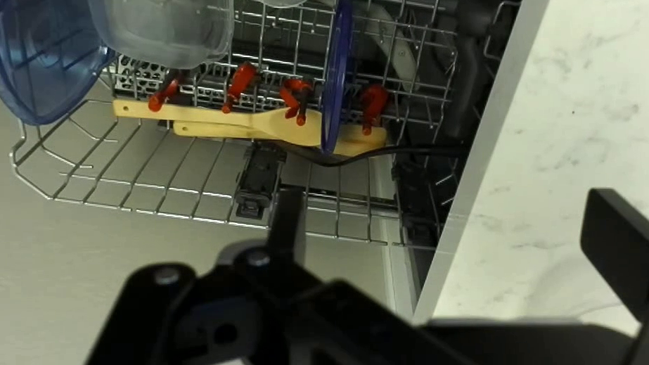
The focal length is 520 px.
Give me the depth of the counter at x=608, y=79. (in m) approx. 0.289 m
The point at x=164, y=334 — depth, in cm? approx. 9.4 cm
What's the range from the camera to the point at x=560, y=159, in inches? approx. 12.5 in
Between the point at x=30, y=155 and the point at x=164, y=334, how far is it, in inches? approx. 24.1 in
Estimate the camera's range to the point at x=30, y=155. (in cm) approx. 61.7 cm
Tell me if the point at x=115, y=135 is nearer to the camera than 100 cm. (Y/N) Y
